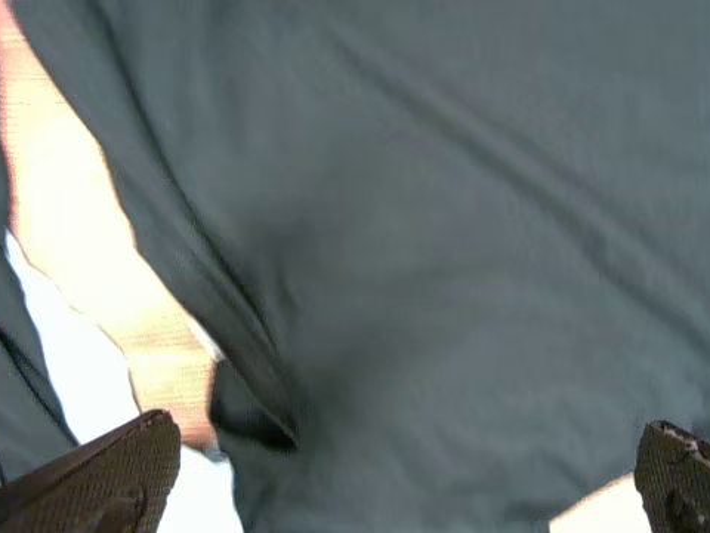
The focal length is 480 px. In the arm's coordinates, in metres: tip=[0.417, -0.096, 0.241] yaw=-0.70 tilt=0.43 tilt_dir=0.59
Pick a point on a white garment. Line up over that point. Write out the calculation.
White garment: at (86, 361)
Where the gripper would land: (366, 299)
Error right in the image ≈ -0.187 m
Error up in the image ≈ -0.041 m
Image right, in the arm's axes = (cos(yaw), sin(yaw)) = (cos(-0.70), sin(-0.70)) = (0.765, -0.644)
Image up, in the arm's axes = (-sin(yaw), cos(yaw)) = (0.644, 0.765)
Move = error right × image right + error up × image up = -0.187 × (0.765, -0.644) + (-0.041) × (0.644, 0.765) = (-0.169, 0.089) m
Goal = tip + move = (0.417, -0.096) + (-0.169, 0.089) = (0.248, -0.007) m
Length of the move = √((-0.169)² + 0.089²) = 0.191 m
Already lined up (within 0.02 m)? 0.191 ≥ 0.02, so no
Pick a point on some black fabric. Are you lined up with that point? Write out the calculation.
Black fabric: at (457, 191)
Where the gripper would land: (366, 299)
Error right in the image ≈ 0.066 m
Error up in the image ≈ 0.077 m
Image right, in the arm's axes = (cos(yaw), sin(yaw)) = (cos(-0.70), sin(-0.70)) = (0.765, -0.644)
Image up, in the arm's axes = (-sin(yaw), cos(yaw)) = (0.644, 0.765)
Move = error right × image right + error up × image up = 0.066 × (0.765, -0.644) + 0.077 × (0.644, 0.765) = (0.100, 0.016) m
Goal = tip + move = (0.417, -0.096) + (0.100, 0.016) = (0.517, -0.080) m
Length of the move = √(0.100² + 0.016²) = 0.101 m
Lined up (within 0.02 m)? 0.101 ≥ 0.02, so no
